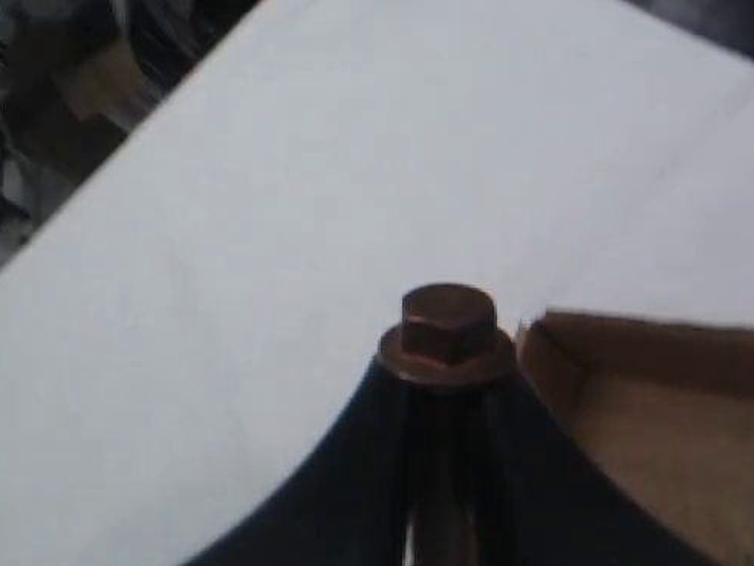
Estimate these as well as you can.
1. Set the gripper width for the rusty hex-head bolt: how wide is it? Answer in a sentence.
It's about 1.3 cm across.
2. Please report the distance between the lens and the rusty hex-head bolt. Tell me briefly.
Looks like 10.1 cm.
